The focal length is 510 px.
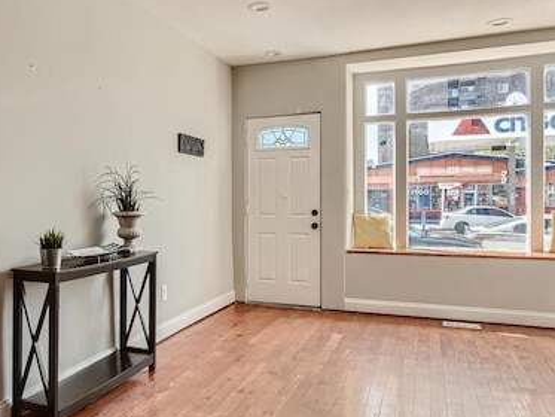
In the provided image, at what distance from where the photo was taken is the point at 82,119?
303 cm

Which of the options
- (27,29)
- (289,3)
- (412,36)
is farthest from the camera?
(412,36)

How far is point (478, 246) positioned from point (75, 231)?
3938 millimetres

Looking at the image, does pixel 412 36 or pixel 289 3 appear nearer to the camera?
pixel 289 3

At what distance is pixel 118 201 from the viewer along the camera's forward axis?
10.8 feet

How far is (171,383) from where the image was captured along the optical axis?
3.16 m

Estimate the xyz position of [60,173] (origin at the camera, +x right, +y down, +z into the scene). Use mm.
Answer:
(-1282, -206, 2840)

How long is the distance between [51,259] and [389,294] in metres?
3.57

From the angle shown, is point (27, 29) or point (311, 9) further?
point (311, 9)

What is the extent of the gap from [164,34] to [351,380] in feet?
9.65

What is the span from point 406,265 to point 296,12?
263 cm

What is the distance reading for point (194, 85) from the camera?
4610mm

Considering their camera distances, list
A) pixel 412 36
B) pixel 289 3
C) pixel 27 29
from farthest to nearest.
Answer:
1. pixel 412 36
2. pixel 289 3
3. pixel 27 29

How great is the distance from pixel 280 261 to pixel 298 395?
247 cm

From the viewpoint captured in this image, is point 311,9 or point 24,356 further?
point 311,9

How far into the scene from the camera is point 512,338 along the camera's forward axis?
4.47 m

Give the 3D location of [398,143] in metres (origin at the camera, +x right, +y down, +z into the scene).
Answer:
(1.22, -0.68, 5.48)

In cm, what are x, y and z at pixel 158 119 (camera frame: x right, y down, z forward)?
(-96, -71, 395)

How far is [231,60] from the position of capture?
17.2ft

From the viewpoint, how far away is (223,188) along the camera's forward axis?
529 centimetres

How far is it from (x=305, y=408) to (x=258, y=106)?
3.40 metres

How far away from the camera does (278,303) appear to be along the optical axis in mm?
5475

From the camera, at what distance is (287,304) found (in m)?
5.44
